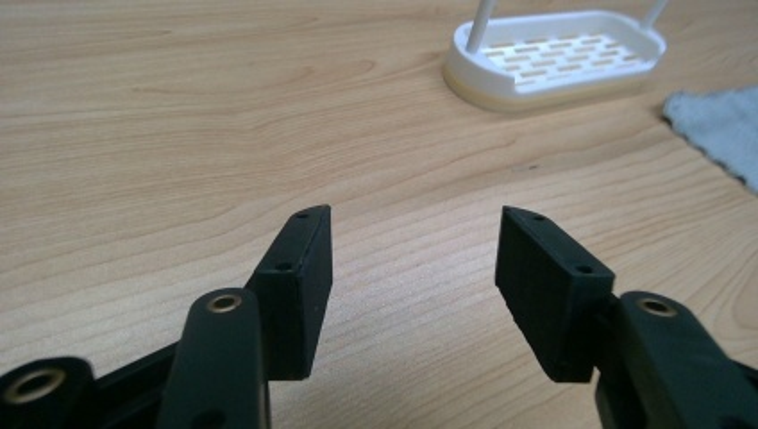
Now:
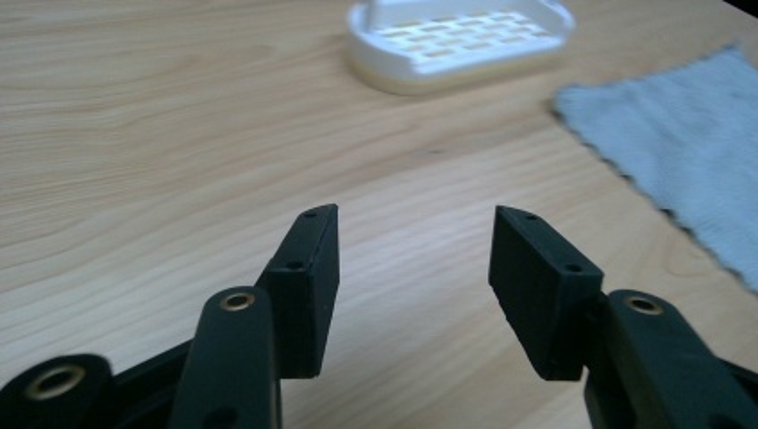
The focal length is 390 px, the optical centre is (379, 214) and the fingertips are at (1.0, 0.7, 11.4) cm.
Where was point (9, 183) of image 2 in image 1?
[168, 173]
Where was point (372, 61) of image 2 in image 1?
[473, 79]
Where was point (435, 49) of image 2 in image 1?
[529, 69]
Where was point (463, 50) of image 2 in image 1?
[556, 72]
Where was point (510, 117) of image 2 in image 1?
[601, 137]
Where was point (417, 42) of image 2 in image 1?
[513, 62]
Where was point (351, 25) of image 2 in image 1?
[455, 44]
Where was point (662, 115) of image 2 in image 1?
out of view
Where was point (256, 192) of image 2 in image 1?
[373, 194]
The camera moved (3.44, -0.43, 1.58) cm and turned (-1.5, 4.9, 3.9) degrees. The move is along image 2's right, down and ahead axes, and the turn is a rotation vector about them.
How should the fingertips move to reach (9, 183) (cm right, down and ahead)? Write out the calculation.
Match in image 1: (168, 173)
Lens distortion: small
Corrected for the turn = (168, 173) rotated by (1.5, -4.9, -3.9) degrees = (119, 177)
Shift in x = 119 − 9 = 110 px
Pixels from centre = 119 − 379 = -260 px
Depth = (focal length × move right − pixels from centre × move ahead) / shift = (390 × 3.44 − (-260) × 1.58) / 110 = (1341.6 − (-410.8)) / 110 = 1752.4 / 110 = 15.9 cm
Right of the camera = (x − centre x) × depth / focal length = (9 − 379) × 15.9 / 390 = -15.1 cm
Down from the camera = (y − centre y) × depth / focal length = (183 − 214) × 15.9 / 390 = -1.3 cm
From the fingertips = (right, down, depth) − fingertips = (-15.1, -1.3, 15.9) − (1.0, 0.7, 11.4) = (-16.1, -2.0, 4.5) cm
Would the fingertips close on that exact spot? no
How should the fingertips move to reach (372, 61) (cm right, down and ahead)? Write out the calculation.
Match in image 1: (473, 79)
Lens distortion: small
Corrected for the turn = (473, 79) rotated by (1.5, -4.9, -3.9) degrees = (429, 65)
Shift in x = 429 − 372 = 57 px
Pixels from centre = 429 − 379 = 50 px
Depth = (focal length × move right − pixels from centre × move ahead) / shift = (390 × 3.44 − 50 × 1.58) / 57 = (1341.6 − 79) / 57 = 1262.6 / 57 = 22.2 cm
Right of the camera = (x − centre x) × depth / focal length = (372 − 379) × 22.2 / 390 = -0.4 cm
Down from the camera = (y − centre y) × depth / focal length = (61 − 214) × 22.2 / 390 = -8.7 cm
From the fingertips = (right, down, depth) − fingertips = (-0.4, -8.7, 22.2) − (1.0, 0.7, 11.4) = (-1.4, -9.4, 10.8) cm
Would the fingertips close on that exact spot? no
